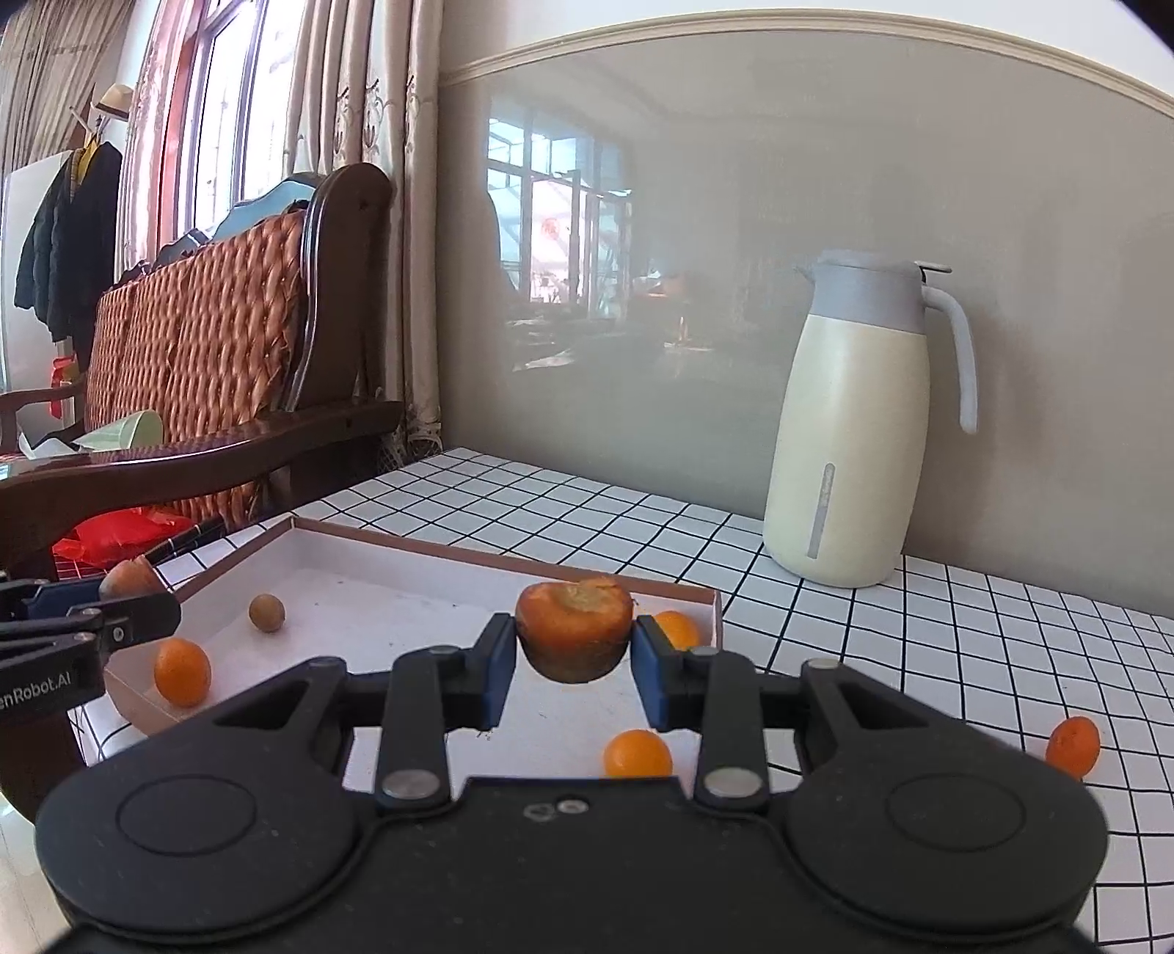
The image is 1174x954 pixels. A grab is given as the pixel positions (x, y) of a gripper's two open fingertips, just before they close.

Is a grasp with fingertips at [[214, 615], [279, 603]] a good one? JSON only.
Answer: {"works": false, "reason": "misses"}

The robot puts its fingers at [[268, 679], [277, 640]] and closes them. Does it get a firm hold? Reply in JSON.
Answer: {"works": false, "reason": "misses"}

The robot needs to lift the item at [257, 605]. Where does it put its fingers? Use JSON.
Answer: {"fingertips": [[239, 628], [302, 618]]}

